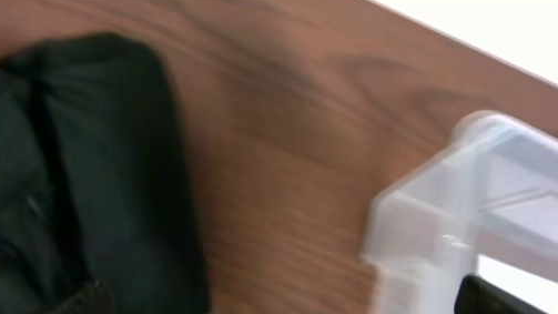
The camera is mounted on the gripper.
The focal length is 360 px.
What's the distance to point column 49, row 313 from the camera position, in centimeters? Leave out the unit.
7.2

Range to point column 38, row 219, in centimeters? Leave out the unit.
19.2

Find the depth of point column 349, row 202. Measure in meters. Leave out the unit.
0.324

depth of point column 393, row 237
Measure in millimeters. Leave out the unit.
285

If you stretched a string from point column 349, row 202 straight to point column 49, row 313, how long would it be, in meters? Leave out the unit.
0.276

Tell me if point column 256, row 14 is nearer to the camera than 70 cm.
yes

